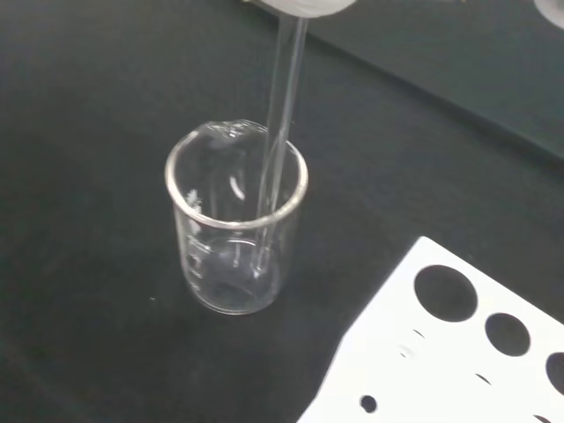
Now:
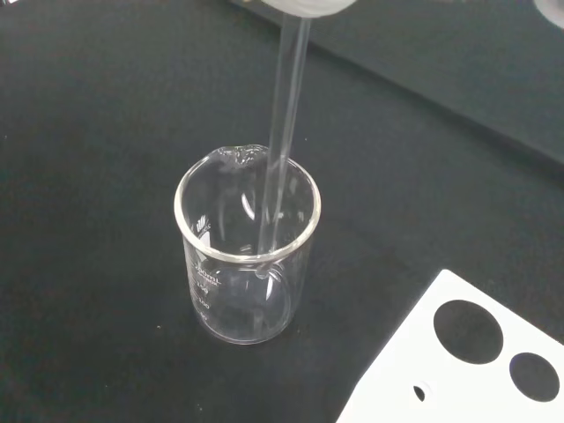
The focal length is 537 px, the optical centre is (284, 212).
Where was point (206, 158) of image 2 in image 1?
[195, 132]
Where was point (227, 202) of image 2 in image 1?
[218, 179]
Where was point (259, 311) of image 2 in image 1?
[249, 280]
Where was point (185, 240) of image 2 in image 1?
[177, 209]
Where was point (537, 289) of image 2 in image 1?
[509, 253]
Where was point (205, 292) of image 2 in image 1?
[198, 261]
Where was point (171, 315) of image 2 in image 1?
[164, 288]
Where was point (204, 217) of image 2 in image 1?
[194, 191]
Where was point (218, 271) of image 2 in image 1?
[210, 241]
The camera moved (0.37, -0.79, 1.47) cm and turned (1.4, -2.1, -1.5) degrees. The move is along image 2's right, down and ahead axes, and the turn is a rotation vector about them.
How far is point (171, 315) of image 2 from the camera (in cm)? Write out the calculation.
Same point in image 1: (164, 288)
Lens distortion: small
Corrected for the turn = (164, 288) rotated by (-1.4, 2.1, 1.5) degrees = (182, 298)
Disparity in y = 298 - 315 = -17 px
Pixels from centre = 298 - 212 = 86 px
Depth = (focal length * move down - pixels from centre * move ahead) / disparity = (537 * (-0.79) - 86 * 1.47) / (-17) = (-424.23 - 126.42) / (-17) = -550.65 / (-17) = 32.4 cm
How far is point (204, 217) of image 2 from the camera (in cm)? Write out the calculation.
Same point in image 1: (194, 191)
Lens distortion: small
Corrected for the turn = (194, 191) rotated by (-1.4, 2.1, 1.5) degrees = (215, 202)
Disparity in y = 202 - 217 = -15 px
Pixels from centre = 202 - 212 = -10 px
Depth = (focal length * move down - pixels from centre * move ahead) / disparity = (537 * (-0.79) - (-10) * 1.47) / (-15) = (-424.23 - (-14.7)) / (-15) = -409.53 / (-15) = 27.3 cm
